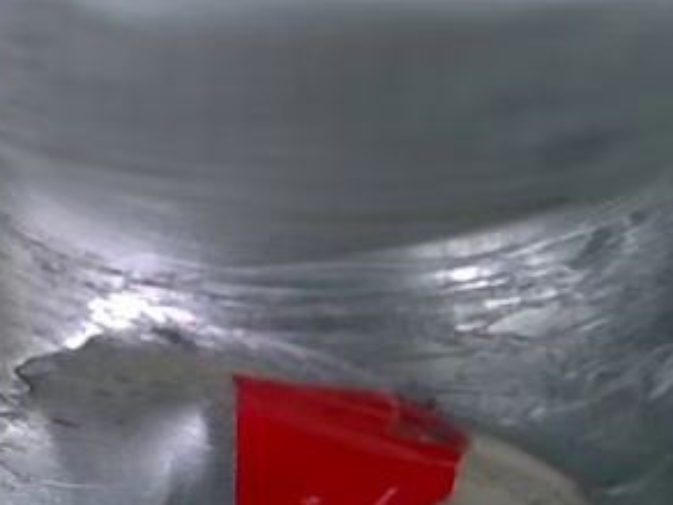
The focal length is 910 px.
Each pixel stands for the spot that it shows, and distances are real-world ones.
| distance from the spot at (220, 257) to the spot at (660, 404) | 2.9cm |
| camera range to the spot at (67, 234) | 5.3cm |
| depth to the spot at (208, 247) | 5.2cm |
